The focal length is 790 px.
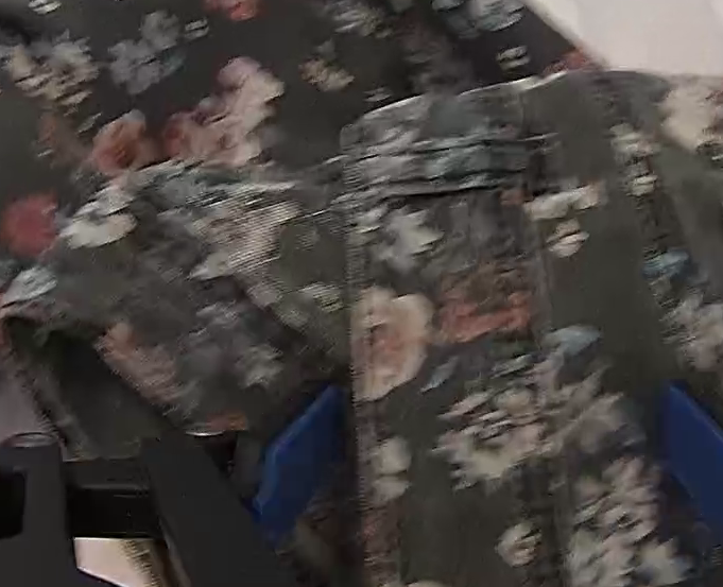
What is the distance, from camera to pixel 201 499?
85mm

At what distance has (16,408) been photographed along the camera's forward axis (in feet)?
0.65

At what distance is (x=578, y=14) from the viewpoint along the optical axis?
280 mm

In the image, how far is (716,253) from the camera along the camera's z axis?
171mm

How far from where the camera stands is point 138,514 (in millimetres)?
93

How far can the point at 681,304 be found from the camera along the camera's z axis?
0.17m

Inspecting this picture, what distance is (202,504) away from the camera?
8.4cm
